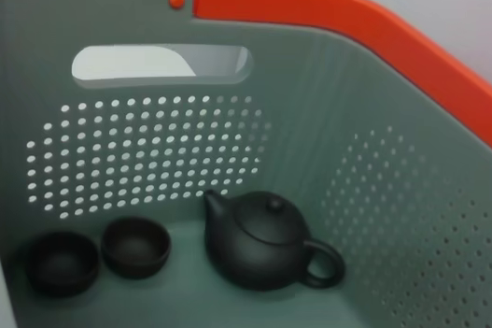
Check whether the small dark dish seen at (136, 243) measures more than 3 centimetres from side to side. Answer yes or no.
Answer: Yes.
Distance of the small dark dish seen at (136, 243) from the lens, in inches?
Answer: Maybe 15.7 inches.
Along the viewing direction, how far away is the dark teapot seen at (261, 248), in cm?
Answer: 38.8 centimetres, roughly.
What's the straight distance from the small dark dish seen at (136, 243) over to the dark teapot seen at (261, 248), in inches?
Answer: Roughly 3.5 inches.
